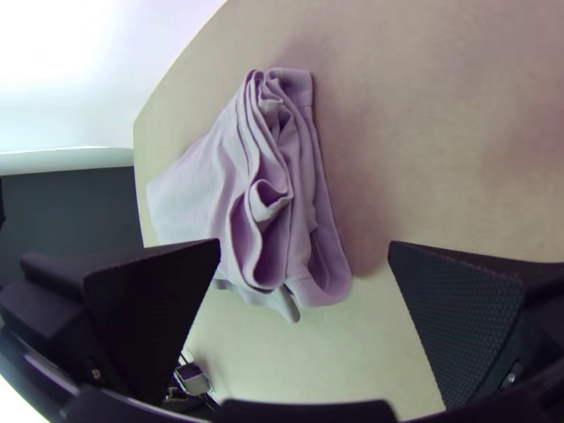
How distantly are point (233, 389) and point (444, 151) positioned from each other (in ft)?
1.70

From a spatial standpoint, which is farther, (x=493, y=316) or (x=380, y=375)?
(x=380, y=375)

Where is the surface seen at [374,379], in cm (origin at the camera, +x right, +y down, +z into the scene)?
(7.1, 14.2, 18.2)

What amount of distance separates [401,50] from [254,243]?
15.8 cm

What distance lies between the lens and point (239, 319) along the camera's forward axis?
1.079 feet

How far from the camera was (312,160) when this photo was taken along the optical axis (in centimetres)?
18.4

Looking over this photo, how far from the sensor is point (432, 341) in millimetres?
71

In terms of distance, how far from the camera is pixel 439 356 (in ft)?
0.22

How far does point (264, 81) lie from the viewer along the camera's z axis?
175 mm

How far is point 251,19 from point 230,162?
0.16 metres

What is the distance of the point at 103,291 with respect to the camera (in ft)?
0.17

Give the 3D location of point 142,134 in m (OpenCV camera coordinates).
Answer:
(-0.360, -0.185, 0.602)

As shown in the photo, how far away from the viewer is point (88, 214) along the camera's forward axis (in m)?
1.38

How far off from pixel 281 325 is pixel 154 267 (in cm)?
22.0

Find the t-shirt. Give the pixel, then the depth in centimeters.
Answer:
(275, 187), 17.7 centimeters

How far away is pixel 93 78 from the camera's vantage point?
0.41 m

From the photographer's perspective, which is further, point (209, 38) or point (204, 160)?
point (209, 38)

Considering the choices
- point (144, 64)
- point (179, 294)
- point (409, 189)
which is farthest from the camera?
point (144, 64)
